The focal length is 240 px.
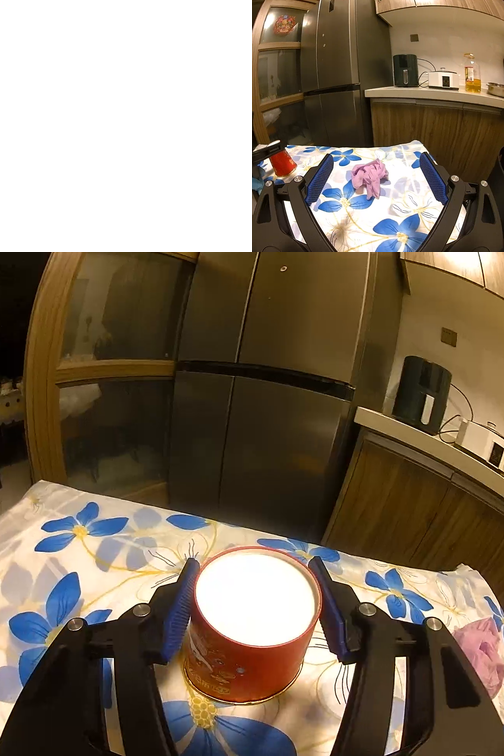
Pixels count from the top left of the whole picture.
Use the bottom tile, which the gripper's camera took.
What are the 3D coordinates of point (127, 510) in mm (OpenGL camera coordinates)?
(-146, -8, -255)

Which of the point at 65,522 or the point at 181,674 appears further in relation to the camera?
the point at 65,522

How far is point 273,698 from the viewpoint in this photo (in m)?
0.11

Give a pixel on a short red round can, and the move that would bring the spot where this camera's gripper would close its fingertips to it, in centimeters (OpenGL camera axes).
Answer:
(252, 659), offset (-0.1, -2.3, 5.4)

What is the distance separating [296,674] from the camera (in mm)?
114

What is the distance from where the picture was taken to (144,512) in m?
0.26

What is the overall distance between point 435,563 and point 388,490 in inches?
11.53

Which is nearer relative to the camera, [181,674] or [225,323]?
[181,674]

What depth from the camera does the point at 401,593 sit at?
219mm

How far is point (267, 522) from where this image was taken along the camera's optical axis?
0.79 m

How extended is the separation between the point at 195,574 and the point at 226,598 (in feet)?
0.07

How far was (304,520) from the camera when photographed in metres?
0.71

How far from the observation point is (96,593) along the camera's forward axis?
14.8 centimetres

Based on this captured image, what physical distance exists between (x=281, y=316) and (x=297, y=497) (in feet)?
1.75

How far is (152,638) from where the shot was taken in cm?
6.4

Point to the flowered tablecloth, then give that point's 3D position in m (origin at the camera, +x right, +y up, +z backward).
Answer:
[62,547], at (-0.184, -0.041, -0.175)

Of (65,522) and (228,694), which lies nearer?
(228,694)

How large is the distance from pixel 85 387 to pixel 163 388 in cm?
36.9

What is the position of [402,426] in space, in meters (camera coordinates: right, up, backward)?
(0.409, 0.212, -0.532)
